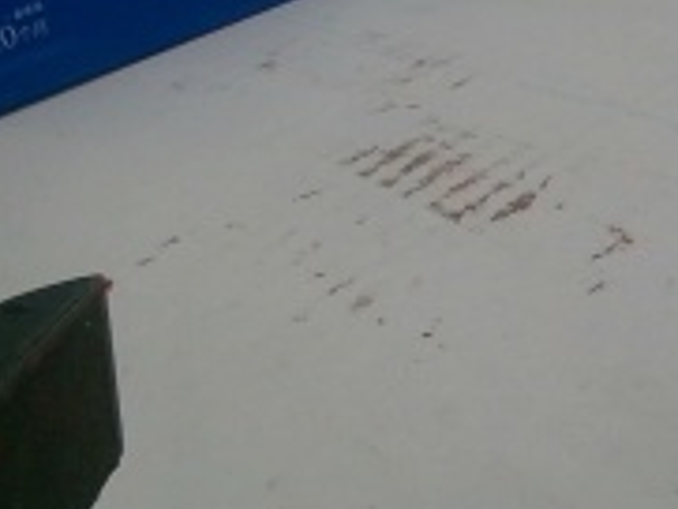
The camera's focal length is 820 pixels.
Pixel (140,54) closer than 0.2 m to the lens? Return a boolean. false
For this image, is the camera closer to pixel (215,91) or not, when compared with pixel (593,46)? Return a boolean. false
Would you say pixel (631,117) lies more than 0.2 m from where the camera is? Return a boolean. true
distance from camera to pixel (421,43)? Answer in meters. around 0.356 m
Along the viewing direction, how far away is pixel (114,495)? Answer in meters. around 0.172 m
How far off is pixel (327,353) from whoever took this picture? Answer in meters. around 0.194 m
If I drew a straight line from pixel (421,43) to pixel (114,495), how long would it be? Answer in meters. around 0.247 m
